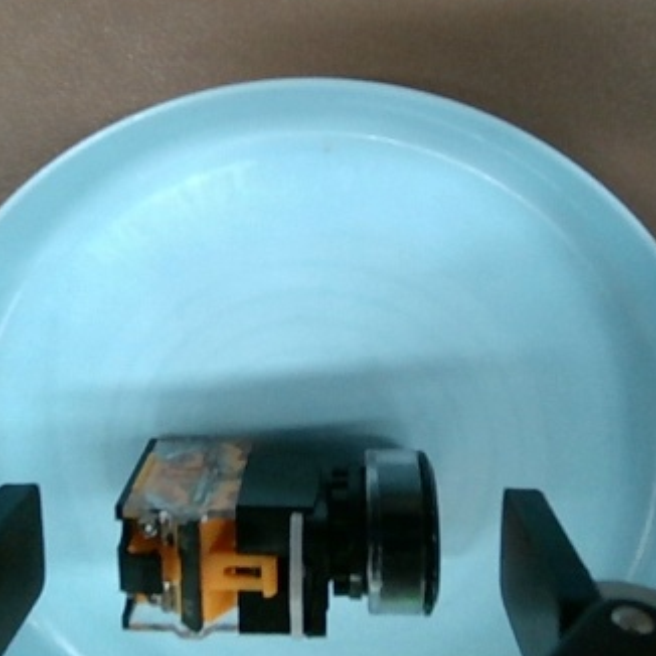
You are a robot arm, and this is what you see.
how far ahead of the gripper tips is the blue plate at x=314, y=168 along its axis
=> For the fingertips to be even with the blue plate at x=314, y=168, the arm must advance 0.6 in.
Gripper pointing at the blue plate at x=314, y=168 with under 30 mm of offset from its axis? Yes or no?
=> no
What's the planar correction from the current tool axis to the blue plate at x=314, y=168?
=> The sideways and vertical offset from the gripper's axis to the blue plate at x=314, y=168 is 0.4 in to the right and 3.0 in up.
